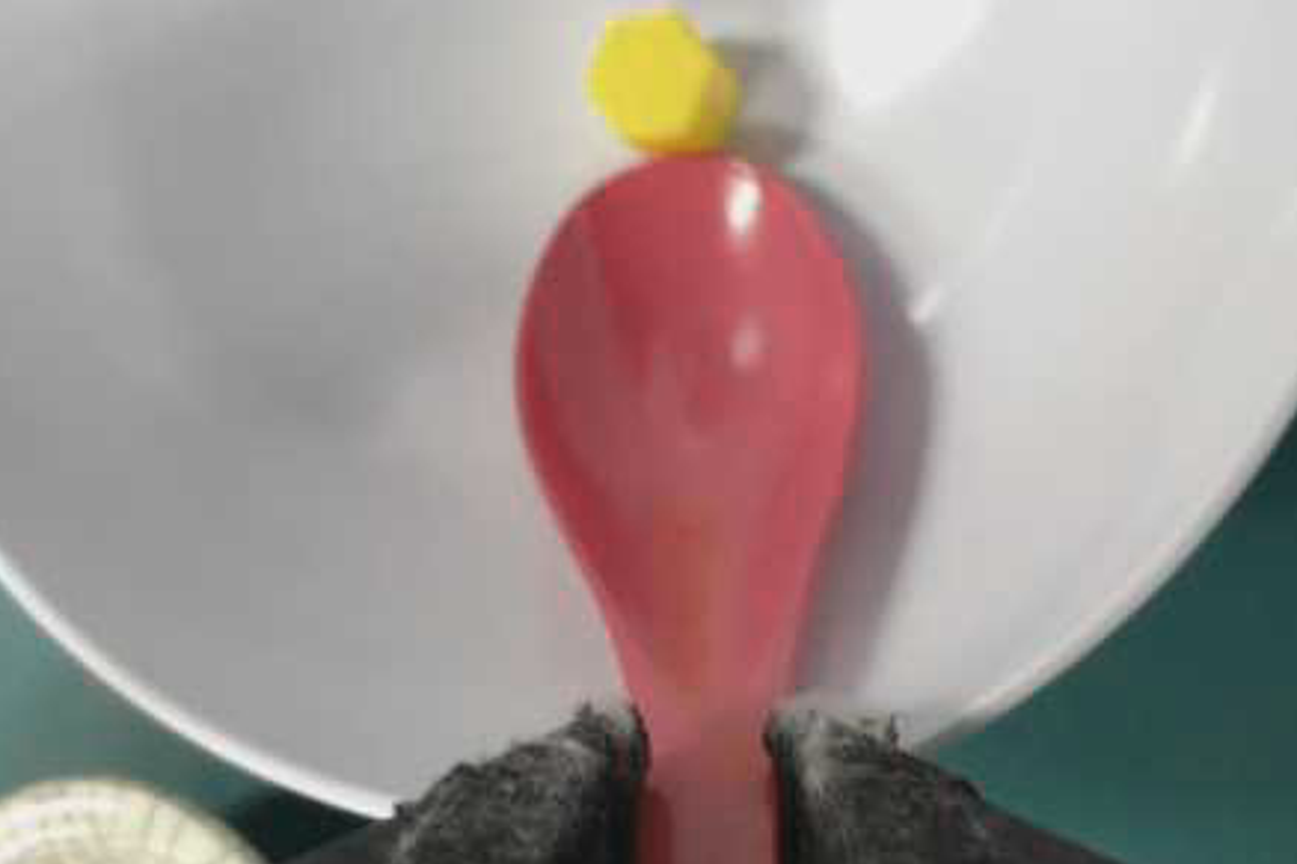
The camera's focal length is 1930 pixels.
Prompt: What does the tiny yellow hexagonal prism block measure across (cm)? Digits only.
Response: 1.6

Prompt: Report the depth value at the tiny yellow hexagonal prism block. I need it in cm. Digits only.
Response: 20.1

